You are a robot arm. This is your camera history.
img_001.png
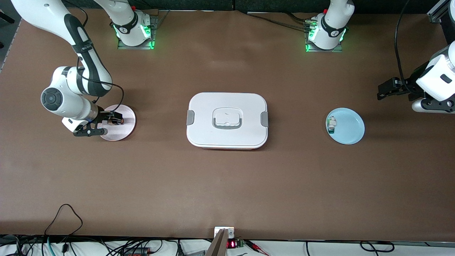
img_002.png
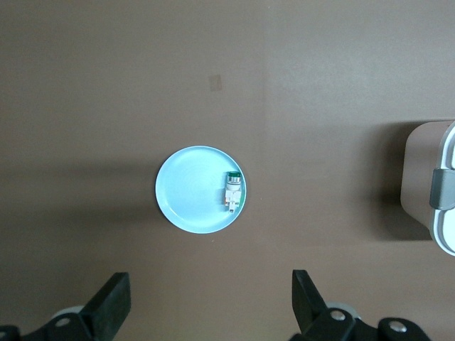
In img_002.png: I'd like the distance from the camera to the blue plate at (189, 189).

57.6 cm

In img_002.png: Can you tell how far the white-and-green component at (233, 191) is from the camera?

54.5 cm

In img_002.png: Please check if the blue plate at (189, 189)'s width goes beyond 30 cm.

No

